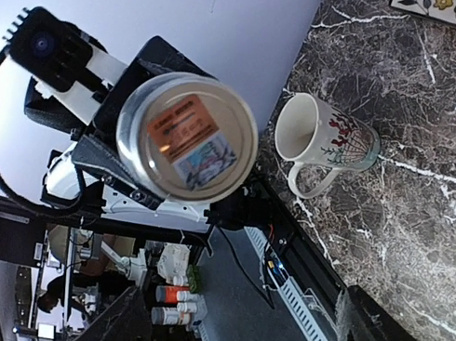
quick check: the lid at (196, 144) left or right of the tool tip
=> I'm going with left.
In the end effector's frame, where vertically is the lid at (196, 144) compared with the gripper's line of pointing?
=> 47 millimeters up in the wrist view.
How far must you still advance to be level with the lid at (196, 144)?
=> 21 millimeters in the pointing direction.
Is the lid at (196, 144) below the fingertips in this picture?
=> No.
